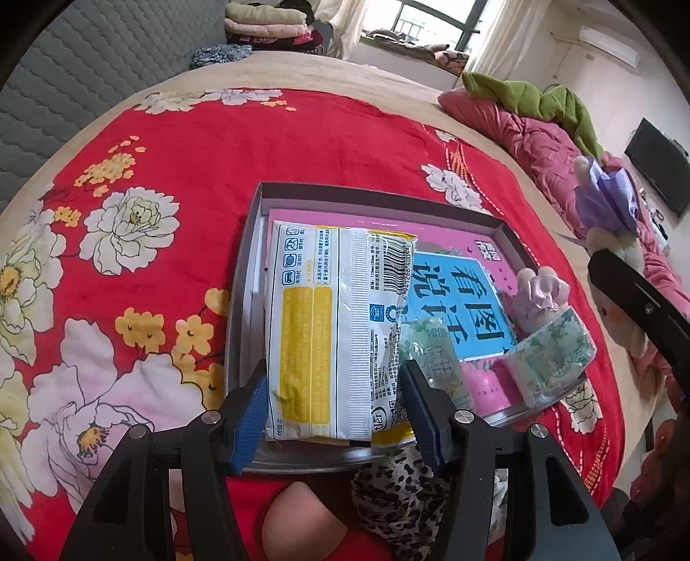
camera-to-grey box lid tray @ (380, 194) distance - 25 cm
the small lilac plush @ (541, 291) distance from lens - 20 cm
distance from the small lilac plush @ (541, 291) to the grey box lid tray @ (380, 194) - 19 cm
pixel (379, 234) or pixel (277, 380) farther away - pixel (379, 234)
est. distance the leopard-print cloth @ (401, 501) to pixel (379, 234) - 13 cm
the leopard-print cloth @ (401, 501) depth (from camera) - 10 cm
